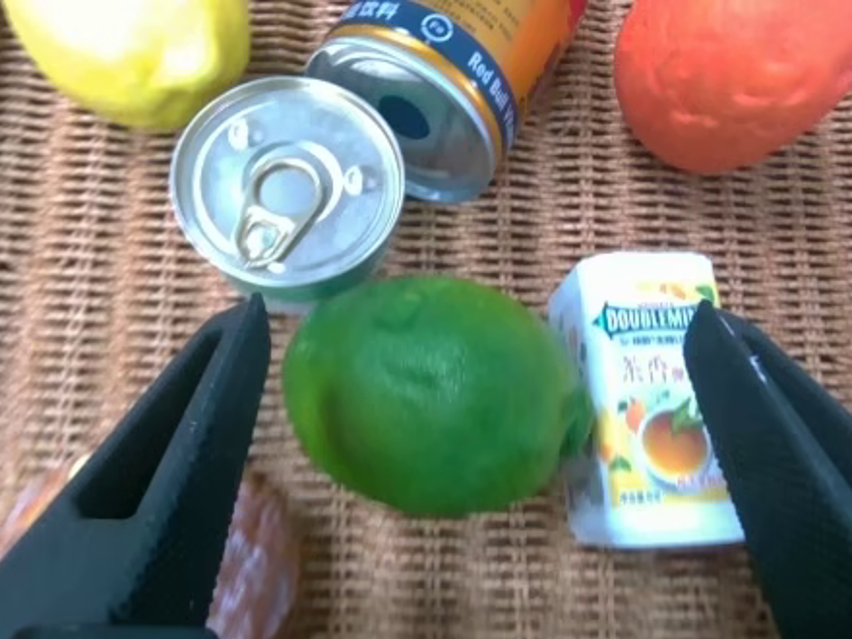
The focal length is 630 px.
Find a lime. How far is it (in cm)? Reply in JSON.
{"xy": [432, 394], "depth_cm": 13.5}
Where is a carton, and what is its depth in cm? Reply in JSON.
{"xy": [649, 395], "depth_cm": 16.9}
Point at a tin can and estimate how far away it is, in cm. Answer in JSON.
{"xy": [289, 184], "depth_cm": 18.1}
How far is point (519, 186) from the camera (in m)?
0.233
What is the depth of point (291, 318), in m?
0.206
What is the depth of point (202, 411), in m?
0.107
